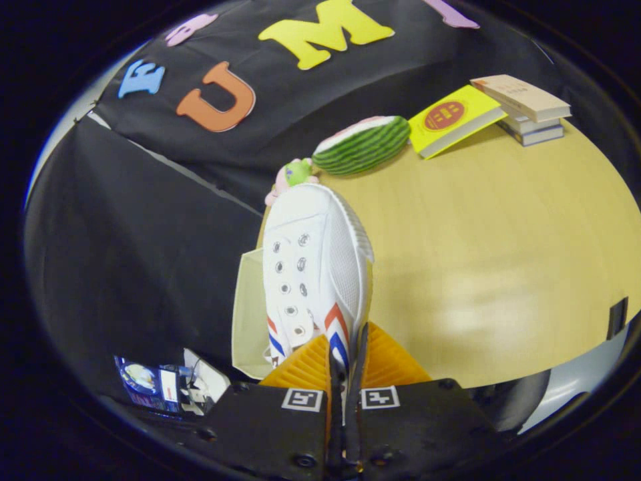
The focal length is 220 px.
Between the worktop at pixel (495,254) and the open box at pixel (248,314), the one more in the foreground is the worktop.
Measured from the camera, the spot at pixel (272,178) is 958 mm away.
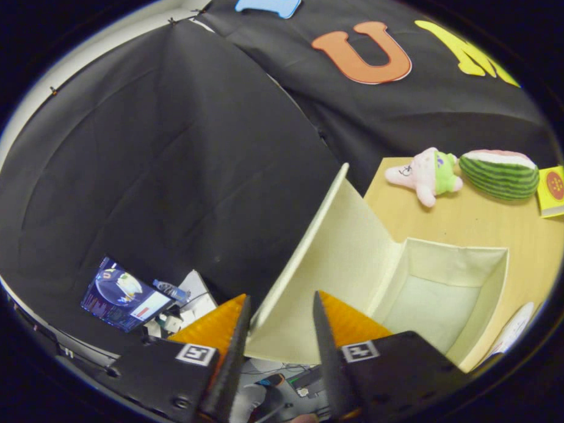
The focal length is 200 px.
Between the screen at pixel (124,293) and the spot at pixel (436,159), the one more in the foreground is the spot at pixel (436,159).
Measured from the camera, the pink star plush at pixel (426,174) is 446 mm away.
